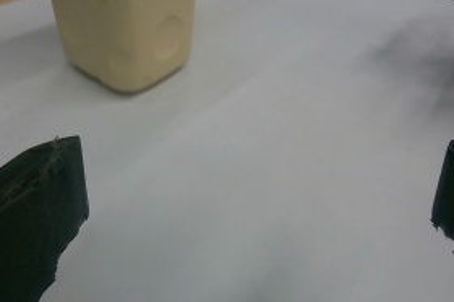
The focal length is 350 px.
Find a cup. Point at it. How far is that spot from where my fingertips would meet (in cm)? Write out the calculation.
Where the fingertips would meet: at (256, 161), depth ~ 11.4 cm
Cup: at (124, 12), depth ~ 21.4 cm
Forward = object depth - fingertip depth = 21.4 - 11.4 = 10.0 cm
Right of the fingertips ~ -7.2 cm
Down from the fingertips ~ -8.5 cm
Total distance = sqrt(forward**2 + right**2 + down**2) = sqrt(10.0**2 + (-7.2)**2 + (-8.5)**2) = 15.0 cm
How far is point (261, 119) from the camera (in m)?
0.27
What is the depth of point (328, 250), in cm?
20.0
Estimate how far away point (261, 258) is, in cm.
19.1
